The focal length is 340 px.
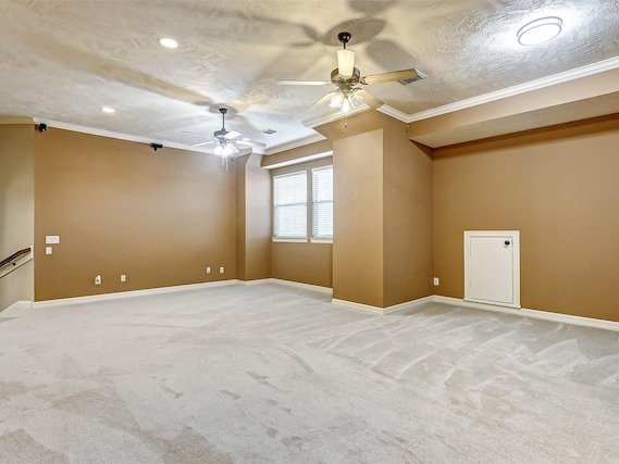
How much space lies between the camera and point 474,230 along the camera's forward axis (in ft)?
17.3

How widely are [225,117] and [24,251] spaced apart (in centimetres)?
378

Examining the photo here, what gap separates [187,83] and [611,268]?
5608 mm

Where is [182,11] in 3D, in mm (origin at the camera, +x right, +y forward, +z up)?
(-1019, 2698, 1770)

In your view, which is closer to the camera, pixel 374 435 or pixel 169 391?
pixel 374 435

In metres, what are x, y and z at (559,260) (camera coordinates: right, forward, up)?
(3.36, 4.45, -0.38)

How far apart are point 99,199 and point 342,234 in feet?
14.3

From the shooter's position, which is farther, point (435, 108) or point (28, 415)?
point (435, 108)

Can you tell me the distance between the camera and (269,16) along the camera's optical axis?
2.75 meters

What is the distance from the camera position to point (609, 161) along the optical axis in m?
4.07

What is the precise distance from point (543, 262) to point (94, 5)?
5724 millimetres

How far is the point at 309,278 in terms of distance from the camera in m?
7.11

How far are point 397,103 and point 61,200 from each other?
5591 millimetres

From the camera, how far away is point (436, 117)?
4.86m

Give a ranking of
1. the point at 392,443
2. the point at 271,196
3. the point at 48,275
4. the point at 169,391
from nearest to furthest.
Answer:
the point at 392,443 < the point at 169,391 < the point at 48,275 < the point at 271,196

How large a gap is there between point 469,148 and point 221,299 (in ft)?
16.1

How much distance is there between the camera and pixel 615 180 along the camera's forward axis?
13.2ft

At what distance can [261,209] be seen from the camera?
788 centimetres

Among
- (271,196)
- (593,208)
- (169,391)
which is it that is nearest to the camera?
(169,391)

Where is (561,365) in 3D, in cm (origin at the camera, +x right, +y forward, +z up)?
(227, 298, -120)

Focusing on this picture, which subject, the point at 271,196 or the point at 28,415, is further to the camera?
the point at 271,196

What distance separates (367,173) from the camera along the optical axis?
5.07m

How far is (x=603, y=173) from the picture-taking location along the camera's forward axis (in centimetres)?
411
